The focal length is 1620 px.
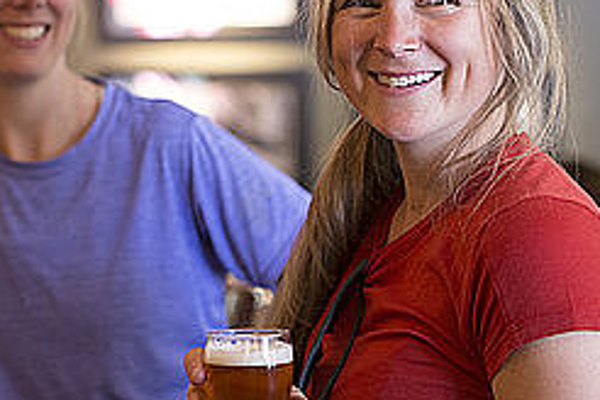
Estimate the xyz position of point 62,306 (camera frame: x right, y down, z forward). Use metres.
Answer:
(-0.32, 0.14, 2.19)

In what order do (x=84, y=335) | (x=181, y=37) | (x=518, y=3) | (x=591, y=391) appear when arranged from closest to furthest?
(x=591, y=391) → (x=518, y=3) → (x=84, y=335) → (x=181, y=37)

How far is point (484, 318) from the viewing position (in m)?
1.46

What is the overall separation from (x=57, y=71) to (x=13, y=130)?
10 cm

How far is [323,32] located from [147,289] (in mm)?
560

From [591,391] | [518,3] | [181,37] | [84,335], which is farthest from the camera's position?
[181,37]

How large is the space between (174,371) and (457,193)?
29.2 inches

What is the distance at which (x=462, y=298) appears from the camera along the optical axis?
150 cm

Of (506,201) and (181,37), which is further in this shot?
(181,37)

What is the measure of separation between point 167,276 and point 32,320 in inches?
7.4

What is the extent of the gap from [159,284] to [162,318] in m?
0.05

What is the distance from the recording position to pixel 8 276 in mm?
2197

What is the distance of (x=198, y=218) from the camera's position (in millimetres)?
2238

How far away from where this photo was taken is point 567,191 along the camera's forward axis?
1.53 meters

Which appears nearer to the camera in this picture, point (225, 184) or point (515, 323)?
point (515, 323)

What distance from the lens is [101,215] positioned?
2.20m

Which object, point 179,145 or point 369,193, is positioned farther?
point 179,145

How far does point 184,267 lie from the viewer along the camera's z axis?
223 centimetres

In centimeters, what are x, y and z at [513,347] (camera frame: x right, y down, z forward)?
(19, 13, 140)

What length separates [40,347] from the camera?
2191 mm

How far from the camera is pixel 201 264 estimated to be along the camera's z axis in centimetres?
226

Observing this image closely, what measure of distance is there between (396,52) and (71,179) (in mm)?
718

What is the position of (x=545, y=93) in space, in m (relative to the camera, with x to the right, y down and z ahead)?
(0.26, -0.11, 1.71)
